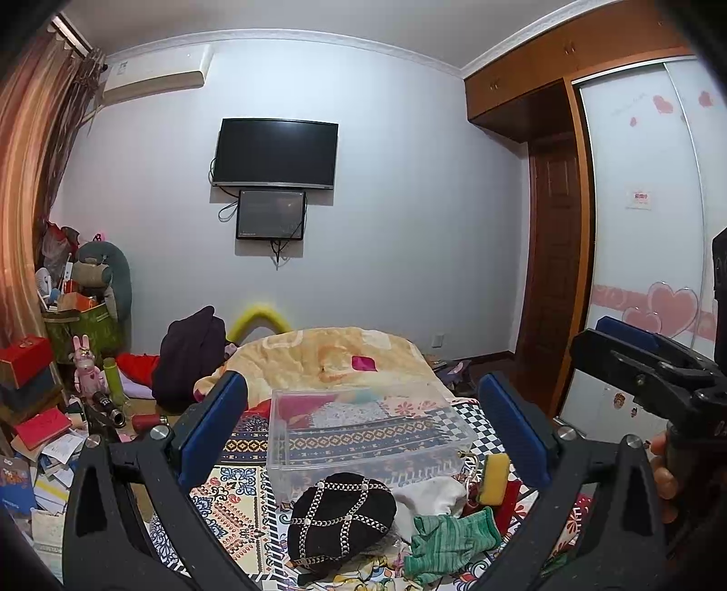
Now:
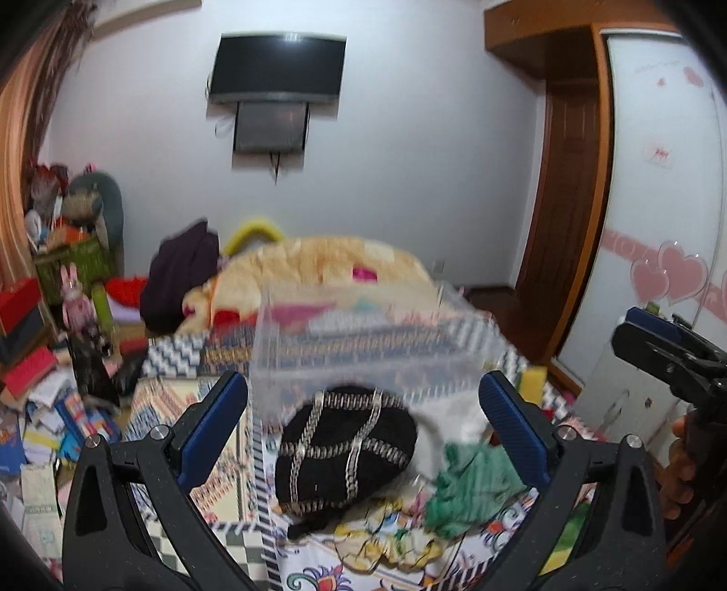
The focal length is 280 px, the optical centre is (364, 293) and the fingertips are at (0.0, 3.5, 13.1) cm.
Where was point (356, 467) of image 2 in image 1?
[347, 533]
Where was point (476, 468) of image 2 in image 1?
[441, 533]
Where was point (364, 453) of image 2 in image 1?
[354, 522]
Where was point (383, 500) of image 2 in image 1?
[371, 557]
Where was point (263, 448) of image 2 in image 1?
[277, 520]
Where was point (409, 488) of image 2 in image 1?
[391, 548]
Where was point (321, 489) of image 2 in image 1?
[322, 548]
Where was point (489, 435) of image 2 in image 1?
[460, 507]
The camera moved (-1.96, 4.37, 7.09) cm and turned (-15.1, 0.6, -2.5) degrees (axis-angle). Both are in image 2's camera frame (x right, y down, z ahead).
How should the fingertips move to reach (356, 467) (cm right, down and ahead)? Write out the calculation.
In image 1: (347, 533)
Lens distortion: too large to triangulate
Depth ≈ 15.7 cm
Right of the camera ≈ -0.5 cm
Down from the camera ≈ 11.3 cm
Offset = (right, down, depth) − fingertips = (-0.5, 11.3, 15.7) − (0.0, 3.5, 13.1) = (-0.5, 7.8, 2.6) cm
Between the fingers? no
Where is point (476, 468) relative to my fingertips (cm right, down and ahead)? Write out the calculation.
In image 1: (441, 533)
Lens distortion: significant, but it mostly cancels in the depth
Corrected for the turn = (441, 533) rotated by (15.1, -0.6, 2.5) degrees = (418, 429)
Parallax in x = 418 − 476 = -58 px
Pixels from centre = 418 − 364 = 54 px
Depth = (focal length × move right − pixels from centre × move ahead) / parallax = (280 × (-1.96) − 54 × 7.09) / (-58) = (-548.8 − 382.86) / (-58) = -931.66 / (-58) = 16.1 cm
Right of the camera ≈ 8.1 cm
Down from the camera ≈ 12.6 cm
Offset = (right, down, depth) − fingertips = (8.1, 12.6, 16.1) − (0.0, 3.5, 13.1) = (8.1, 9.1, 3.0) cm
Between the fingers? no
